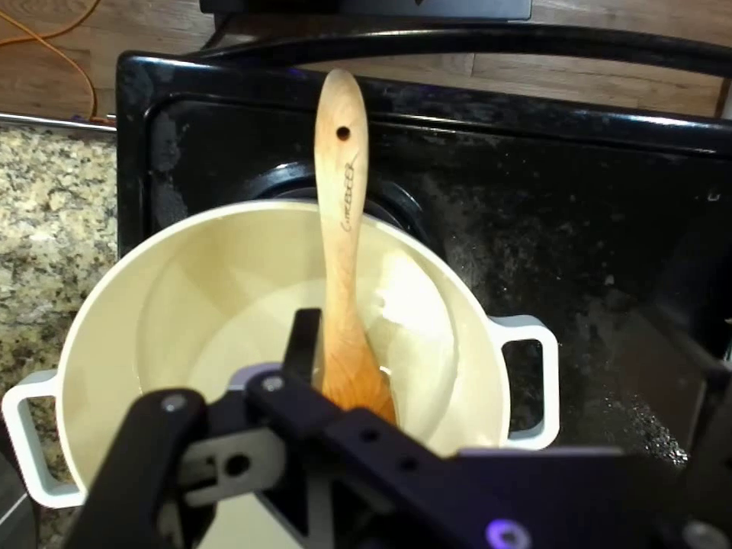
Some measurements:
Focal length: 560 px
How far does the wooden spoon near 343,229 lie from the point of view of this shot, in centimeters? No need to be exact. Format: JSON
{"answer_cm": 25}

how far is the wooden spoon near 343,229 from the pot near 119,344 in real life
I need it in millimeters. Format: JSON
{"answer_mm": 182}

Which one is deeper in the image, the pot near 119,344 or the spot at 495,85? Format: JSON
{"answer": "spot at 495,85"}

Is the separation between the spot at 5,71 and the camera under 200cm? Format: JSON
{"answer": true}

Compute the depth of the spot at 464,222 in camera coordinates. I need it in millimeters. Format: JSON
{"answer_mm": 408}

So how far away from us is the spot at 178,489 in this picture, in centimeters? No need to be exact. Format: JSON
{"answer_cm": 9}

